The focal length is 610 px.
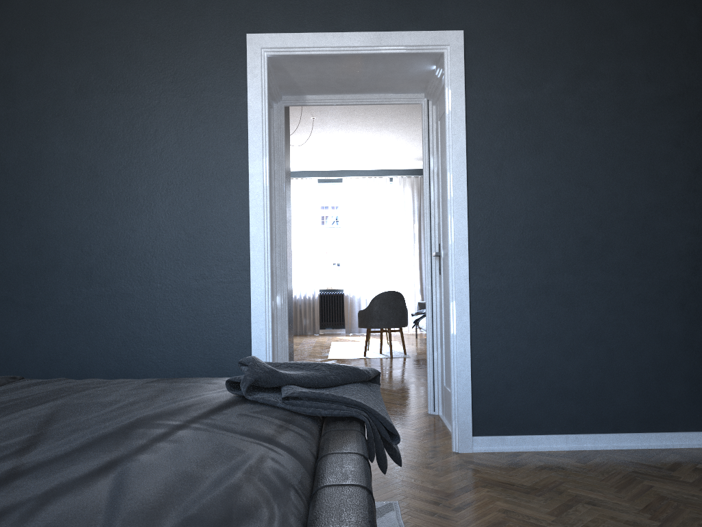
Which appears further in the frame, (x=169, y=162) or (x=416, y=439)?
(x=416, y=439)

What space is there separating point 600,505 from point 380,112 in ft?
19.2

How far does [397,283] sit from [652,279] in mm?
7523

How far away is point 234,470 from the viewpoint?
42.8 inches

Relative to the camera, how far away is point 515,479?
9.20 ft

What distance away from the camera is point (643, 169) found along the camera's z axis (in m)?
3.32

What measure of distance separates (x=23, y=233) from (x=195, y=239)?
0.93 metres

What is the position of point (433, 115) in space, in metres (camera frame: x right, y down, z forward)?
(0.57, -1.08, 4.17)

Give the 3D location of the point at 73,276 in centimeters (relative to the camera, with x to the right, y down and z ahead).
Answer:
(-150, 2, 329)

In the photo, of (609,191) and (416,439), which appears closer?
(609,191)

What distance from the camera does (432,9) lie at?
3.32m

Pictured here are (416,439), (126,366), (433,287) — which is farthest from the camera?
(433,287)

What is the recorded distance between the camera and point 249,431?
134 cm

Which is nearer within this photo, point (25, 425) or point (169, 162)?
point (25, 425)

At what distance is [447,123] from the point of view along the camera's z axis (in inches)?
130

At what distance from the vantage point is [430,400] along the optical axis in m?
4.23

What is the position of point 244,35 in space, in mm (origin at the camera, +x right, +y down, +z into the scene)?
(-581, -1295, 3313)

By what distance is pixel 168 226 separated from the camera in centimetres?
329

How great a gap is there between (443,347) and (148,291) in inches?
74.9

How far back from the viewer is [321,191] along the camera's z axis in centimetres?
1120

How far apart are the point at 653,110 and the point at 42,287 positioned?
346 cm

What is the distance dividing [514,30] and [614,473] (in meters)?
2.34

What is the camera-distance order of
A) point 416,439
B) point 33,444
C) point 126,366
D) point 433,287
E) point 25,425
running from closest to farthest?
1. point 33,444
2. point 25,425
3. point 126,366
4. point 416,439
5. point 433,287
